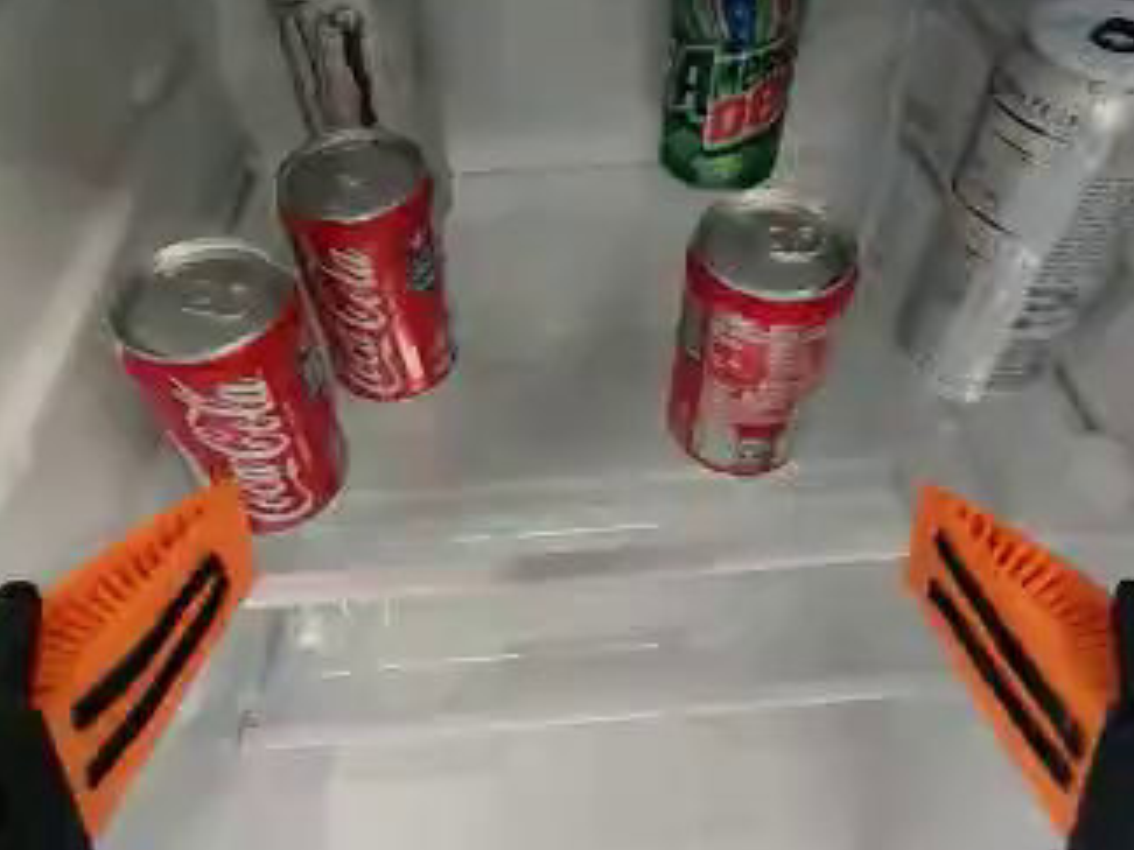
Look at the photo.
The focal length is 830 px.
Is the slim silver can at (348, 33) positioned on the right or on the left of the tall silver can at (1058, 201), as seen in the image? Left
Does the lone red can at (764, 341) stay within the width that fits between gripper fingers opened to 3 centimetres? No
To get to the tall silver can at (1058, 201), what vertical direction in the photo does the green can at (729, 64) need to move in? Down
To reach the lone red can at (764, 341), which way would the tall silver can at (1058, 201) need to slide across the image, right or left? Left
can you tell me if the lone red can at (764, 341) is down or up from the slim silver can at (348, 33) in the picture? Down
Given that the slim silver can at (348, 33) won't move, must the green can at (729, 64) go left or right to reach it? Left
